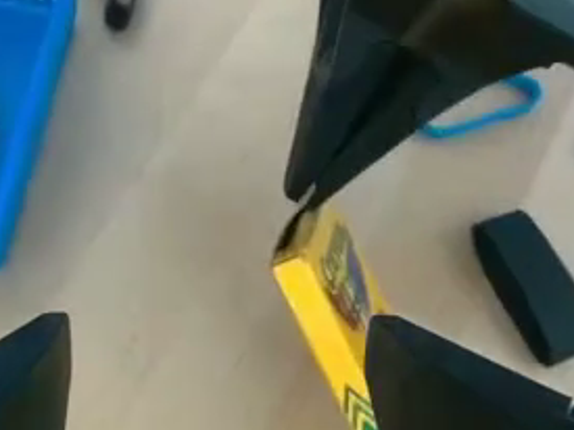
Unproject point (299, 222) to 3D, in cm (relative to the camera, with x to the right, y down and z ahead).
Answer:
(0.3, 0.2, 19.4)

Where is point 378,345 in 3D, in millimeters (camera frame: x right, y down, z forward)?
(13, 20, 106)

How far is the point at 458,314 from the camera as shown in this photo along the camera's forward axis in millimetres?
279

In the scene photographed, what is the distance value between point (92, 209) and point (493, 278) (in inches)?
6.35

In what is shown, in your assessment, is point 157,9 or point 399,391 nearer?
point 399,391

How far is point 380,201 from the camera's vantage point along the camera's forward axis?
0.954 feet

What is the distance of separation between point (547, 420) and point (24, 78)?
0.862ft

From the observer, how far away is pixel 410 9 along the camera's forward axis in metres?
0.166

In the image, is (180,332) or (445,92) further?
(180,332)

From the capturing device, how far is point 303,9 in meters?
0.320

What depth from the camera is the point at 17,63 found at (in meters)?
0.284

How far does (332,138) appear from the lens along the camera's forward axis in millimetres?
188

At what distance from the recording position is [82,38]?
297 millimetres

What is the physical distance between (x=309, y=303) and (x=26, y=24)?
20.1 centimetres

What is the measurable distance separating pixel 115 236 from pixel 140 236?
10 mm

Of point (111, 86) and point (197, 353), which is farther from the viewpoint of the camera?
point (111, 86)

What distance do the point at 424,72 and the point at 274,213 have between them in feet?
0.379

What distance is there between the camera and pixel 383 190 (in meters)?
0.293

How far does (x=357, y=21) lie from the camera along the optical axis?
0.172 m

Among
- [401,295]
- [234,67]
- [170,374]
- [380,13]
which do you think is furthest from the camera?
[234,67]

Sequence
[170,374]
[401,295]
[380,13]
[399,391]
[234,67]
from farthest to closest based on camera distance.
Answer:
[234,67]
[401,295]
[170,374]
[380,13]
[399,391]

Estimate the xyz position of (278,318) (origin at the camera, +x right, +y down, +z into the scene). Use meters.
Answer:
(-0.004, 0.040, 0.266)

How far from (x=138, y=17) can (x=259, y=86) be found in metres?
0.065
